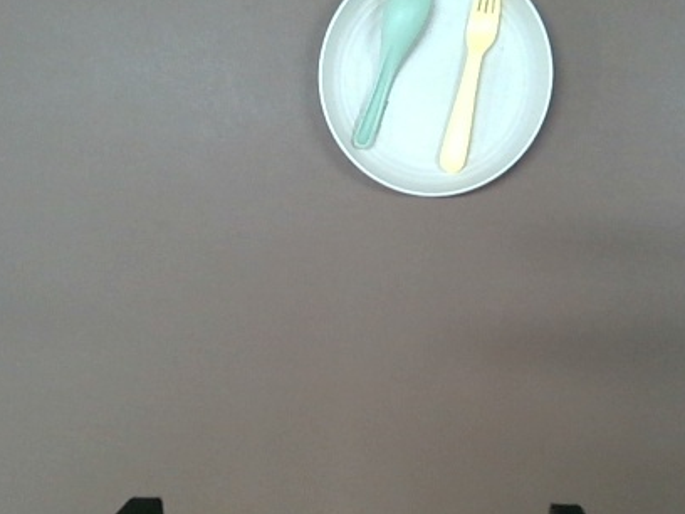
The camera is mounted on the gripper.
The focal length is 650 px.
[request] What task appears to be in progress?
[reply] Possibly handling tableware
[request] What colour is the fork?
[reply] The fork is pale yellow.
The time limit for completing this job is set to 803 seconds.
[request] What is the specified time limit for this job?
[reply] The time limit is 803 seconds.
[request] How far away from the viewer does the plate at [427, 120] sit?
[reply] Its depth is about 58.9 centimeters.
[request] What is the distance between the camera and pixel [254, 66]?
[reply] 60.4 centimeters from the camera.
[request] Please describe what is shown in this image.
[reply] A pale round plate holding a spoon and a fork rests on a plain brownish-grey surface, with two dark tips visible at the bottom edge of the view.
